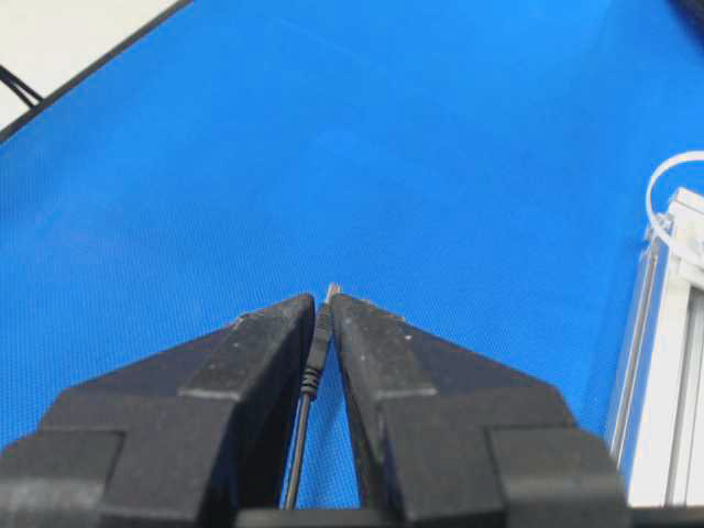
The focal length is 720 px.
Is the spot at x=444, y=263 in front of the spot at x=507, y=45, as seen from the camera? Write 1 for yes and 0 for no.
1
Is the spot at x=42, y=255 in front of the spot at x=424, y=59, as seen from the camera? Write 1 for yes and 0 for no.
1
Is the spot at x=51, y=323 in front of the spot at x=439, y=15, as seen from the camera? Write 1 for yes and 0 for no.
1
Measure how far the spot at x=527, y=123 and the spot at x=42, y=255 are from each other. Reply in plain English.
They're about 25.0 centimetres apart.
